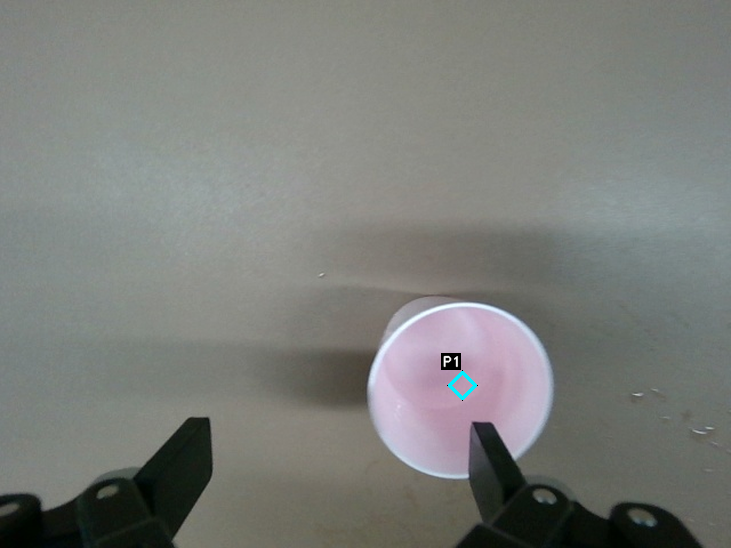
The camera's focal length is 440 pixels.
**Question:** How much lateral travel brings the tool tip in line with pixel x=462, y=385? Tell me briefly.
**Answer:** Something like 0.066 m right.

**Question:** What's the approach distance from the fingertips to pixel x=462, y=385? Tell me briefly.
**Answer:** Around 0.100 m forward.

